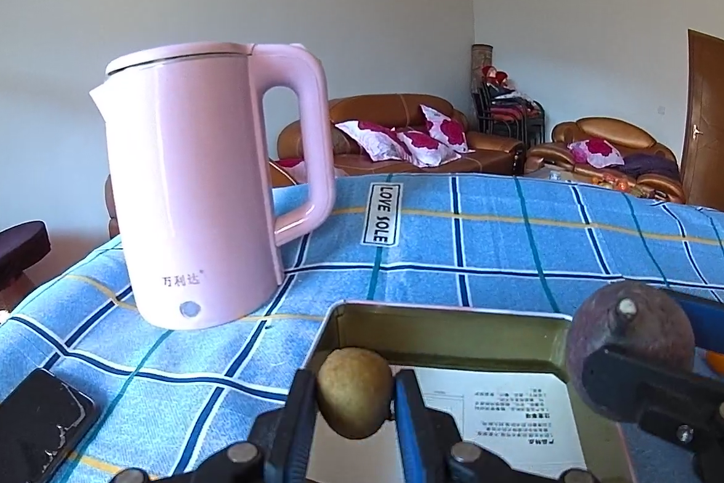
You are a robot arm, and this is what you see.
**How wide is the small yellow-brown fruit at column 353, row 377 from the gripper's point of view (millimeters)?**
22 millimeters

**The small yellow-brown fruit at column 353, row 377 — depth (millimeters)?**
108 millimeters

